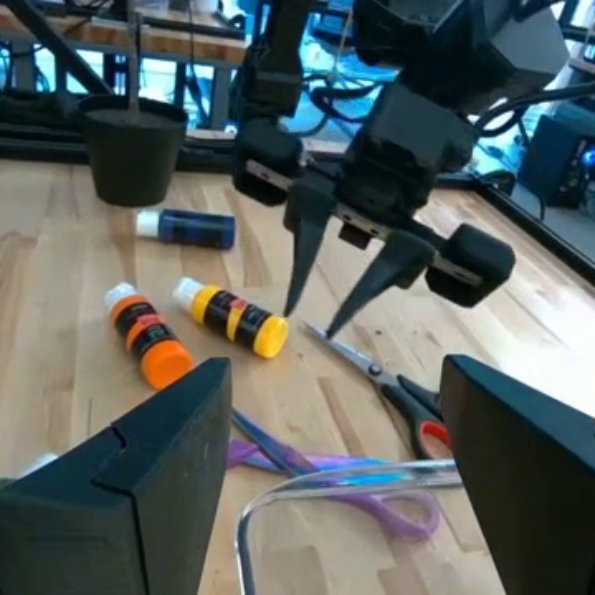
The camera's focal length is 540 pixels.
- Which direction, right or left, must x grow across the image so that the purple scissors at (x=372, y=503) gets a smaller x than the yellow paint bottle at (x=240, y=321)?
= left
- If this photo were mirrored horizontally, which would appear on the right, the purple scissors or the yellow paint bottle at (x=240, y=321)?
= the yellow paint bottle
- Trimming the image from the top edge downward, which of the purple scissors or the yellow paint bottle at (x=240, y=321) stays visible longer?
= the purple scissors
